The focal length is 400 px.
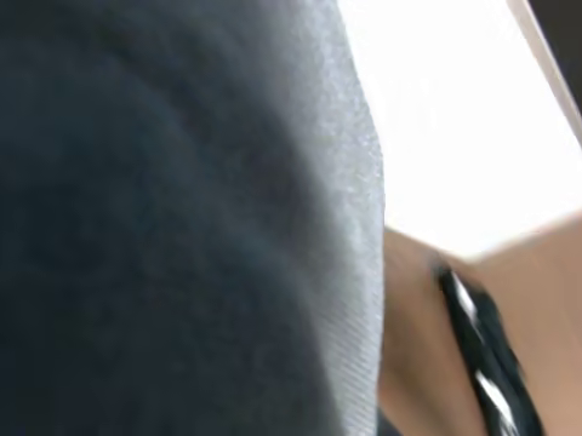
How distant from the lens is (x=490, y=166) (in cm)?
67.8

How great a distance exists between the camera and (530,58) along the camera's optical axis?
1.587ft

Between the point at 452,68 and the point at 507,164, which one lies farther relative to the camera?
the point at 507,164

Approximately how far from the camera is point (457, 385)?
0.73 m

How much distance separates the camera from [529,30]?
44.8 cm

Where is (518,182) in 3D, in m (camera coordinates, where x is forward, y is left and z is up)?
(0.744, -0.432, 0.068)

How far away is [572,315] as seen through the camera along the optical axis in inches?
39.74

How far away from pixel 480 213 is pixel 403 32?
0.54 meters

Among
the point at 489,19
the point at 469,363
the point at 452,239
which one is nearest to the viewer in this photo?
the point at 489,19

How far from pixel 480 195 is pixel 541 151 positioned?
132 mm

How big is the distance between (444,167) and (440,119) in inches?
5.08

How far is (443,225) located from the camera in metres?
0.85

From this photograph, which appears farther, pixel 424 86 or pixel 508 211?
pixel 508 211

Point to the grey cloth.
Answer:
(119, 218)

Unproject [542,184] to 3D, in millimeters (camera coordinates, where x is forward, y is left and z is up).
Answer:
(771, -496, 66)

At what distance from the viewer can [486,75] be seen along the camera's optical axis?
1.624ft

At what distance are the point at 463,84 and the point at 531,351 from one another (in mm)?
852

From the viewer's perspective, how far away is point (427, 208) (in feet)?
2.52
